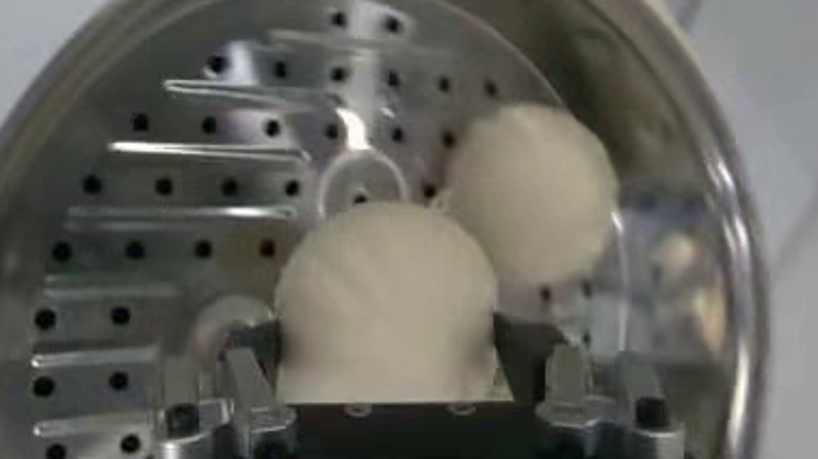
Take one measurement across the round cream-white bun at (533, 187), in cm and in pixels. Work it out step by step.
Real size ~ 7.8 cm
Endpoints: (481, 116), (591, 267)
Size in pixels = sqrt((591 - 481)**2 + (267 - 116)**2) = 187 px
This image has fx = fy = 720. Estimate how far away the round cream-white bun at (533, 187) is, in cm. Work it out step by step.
Distance = focal length * real size / size in pixels = 720 * 7.8 / 187 = 30.0 cm
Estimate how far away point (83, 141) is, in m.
0.245
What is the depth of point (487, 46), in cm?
32.0
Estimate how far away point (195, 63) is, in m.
0.267
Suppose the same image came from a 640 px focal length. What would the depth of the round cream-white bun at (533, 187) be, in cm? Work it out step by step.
Distance = focal length * real size / size in pixels = 640 * 7.8 / 187 = 26.7 cm
